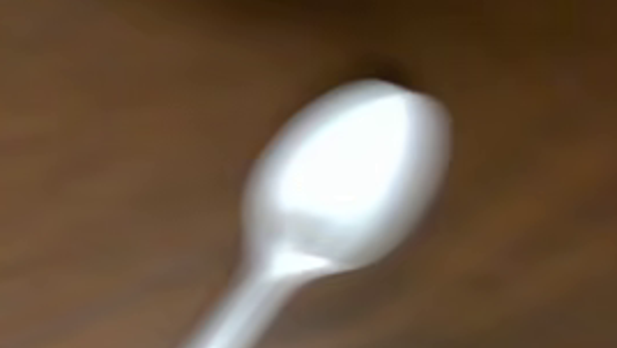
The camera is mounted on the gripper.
**camera to the point at column 162, row 268 distance pls
Use inches.**
9.3 in

**What is the depth value of the point at column 450, row 150 (inches)?**
9.5 in

**Is the point at column 493, row 130 out past 6.6 in from the camera? Answer yes or no.**
Yes

